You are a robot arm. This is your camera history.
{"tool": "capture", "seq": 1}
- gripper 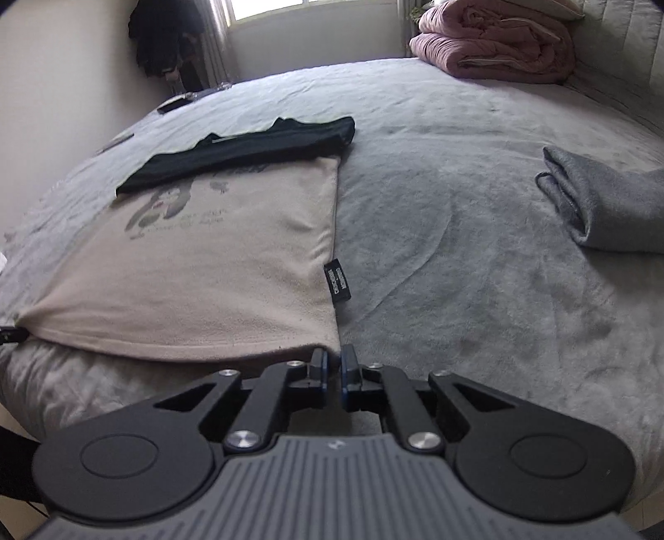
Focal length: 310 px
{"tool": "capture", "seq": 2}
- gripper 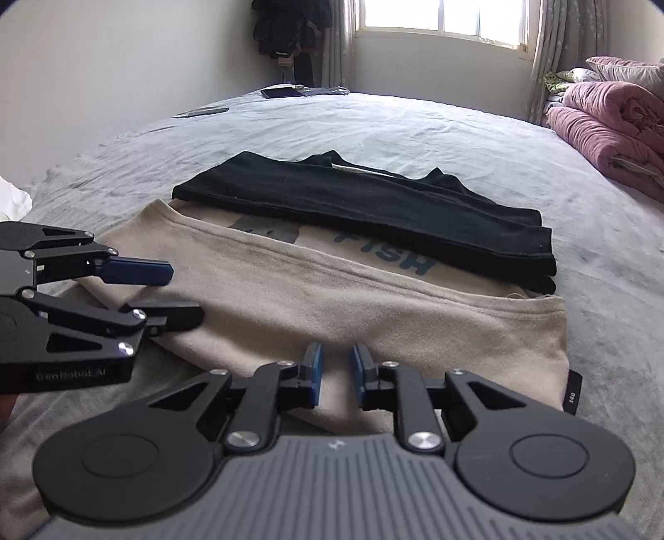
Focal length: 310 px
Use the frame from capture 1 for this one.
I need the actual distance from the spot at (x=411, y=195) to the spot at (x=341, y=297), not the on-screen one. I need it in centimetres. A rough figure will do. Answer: 14
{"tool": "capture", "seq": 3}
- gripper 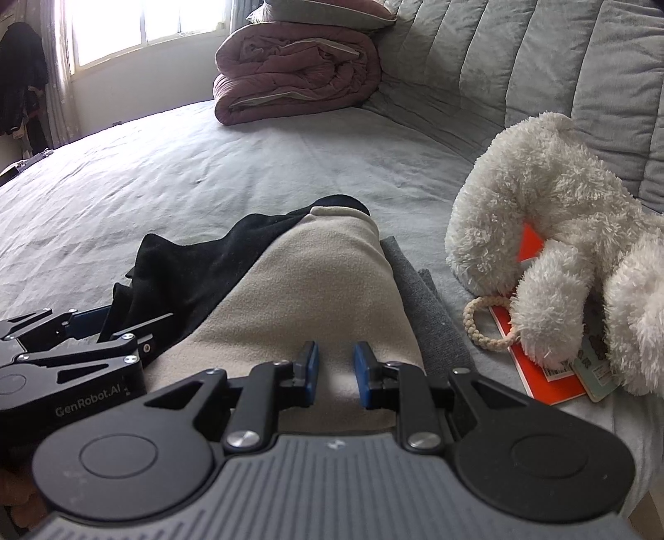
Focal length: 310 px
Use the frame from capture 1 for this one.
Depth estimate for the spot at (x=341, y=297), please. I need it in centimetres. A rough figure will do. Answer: 20
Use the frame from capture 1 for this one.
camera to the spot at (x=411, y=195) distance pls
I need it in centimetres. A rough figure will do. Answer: 29
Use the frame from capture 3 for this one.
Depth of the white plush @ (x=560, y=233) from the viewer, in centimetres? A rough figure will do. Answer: 21
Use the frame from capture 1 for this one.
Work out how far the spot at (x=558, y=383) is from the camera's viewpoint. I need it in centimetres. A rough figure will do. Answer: 13
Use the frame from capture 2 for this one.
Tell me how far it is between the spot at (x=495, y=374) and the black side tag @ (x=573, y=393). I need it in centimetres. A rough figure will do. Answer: 5
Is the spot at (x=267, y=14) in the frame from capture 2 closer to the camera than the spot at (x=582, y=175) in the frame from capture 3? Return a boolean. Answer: false
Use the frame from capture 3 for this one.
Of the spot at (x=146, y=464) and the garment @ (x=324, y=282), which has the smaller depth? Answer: spot at (x=146, y=464)
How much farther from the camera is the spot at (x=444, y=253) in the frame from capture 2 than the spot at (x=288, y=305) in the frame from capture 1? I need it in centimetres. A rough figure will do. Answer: 3
